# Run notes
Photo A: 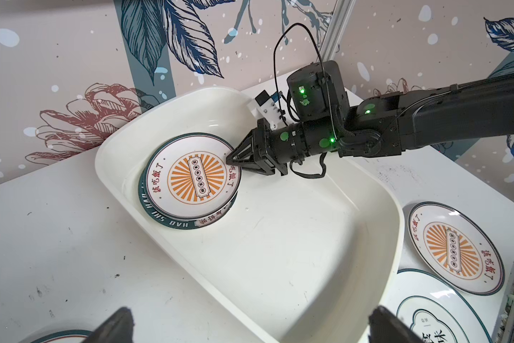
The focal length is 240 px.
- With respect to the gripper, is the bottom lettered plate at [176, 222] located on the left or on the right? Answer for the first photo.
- left
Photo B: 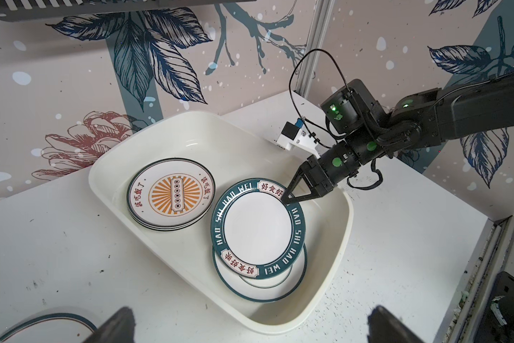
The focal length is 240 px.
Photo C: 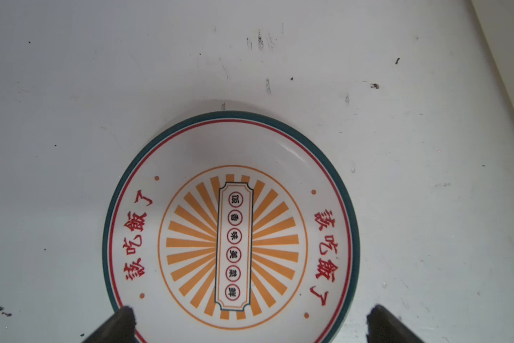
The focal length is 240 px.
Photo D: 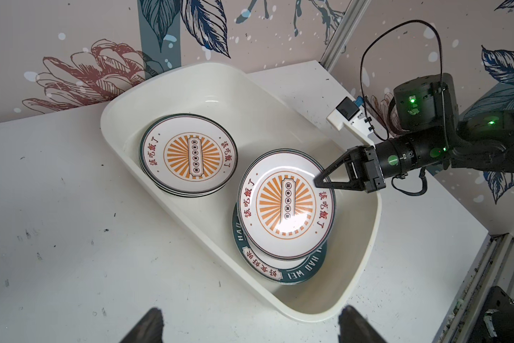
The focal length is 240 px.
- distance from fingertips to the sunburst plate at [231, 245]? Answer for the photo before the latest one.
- roughly 9.1cm
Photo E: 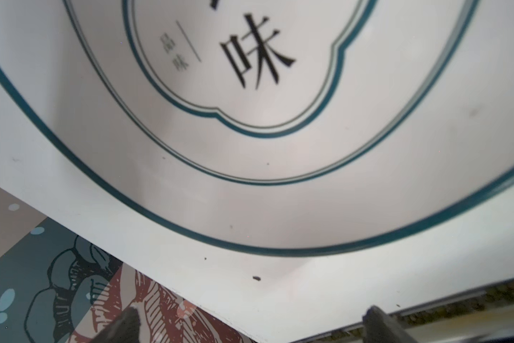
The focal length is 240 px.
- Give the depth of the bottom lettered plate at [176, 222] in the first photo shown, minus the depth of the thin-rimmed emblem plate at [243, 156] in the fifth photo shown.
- 30.6cm
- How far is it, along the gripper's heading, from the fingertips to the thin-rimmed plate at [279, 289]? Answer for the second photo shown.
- roughly 24.0cm
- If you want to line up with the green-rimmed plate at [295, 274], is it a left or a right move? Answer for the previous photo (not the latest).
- right
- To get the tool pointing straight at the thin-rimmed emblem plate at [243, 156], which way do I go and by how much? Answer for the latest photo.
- left 0.1cm, up 5.2cm
